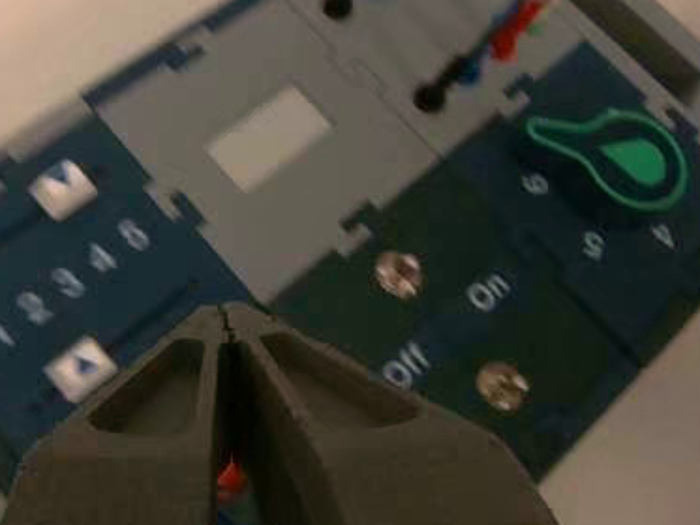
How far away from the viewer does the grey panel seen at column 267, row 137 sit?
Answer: about 32.1cm
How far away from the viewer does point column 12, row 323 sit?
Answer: about 26.6cm
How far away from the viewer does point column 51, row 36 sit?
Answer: about 39.7cm
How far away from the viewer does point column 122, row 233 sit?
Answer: about 28.9cm
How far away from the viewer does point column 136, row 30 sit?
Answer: about 41.3cm
